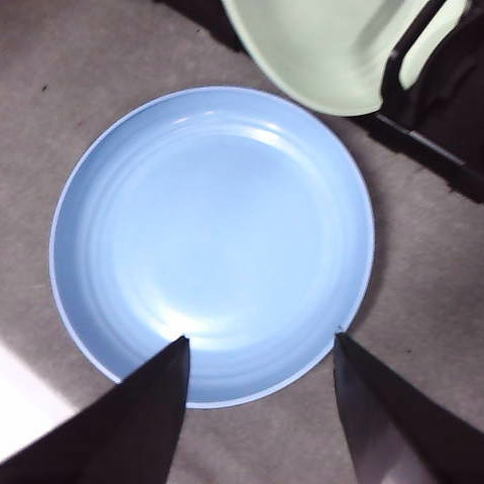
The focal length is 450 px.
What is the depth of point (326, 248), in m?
0.296
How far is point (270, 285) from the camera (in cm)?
29.3
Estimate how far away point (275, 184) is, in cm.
30.5
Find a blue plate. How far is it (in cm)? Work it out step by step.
Location: (211, 242)
Opposite edges: (62, 192), (363, 297)
Span in the image = √((363 - 62)² + (297 - 192)²) = 319 px
True span ≈ 19.6 cm
Depth = focal length · true span / span in the image = 450 · 19.6 / 319 = 27.6 cm
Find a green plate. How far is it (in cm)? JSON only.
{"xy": [332, 50], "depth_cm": 28.2}
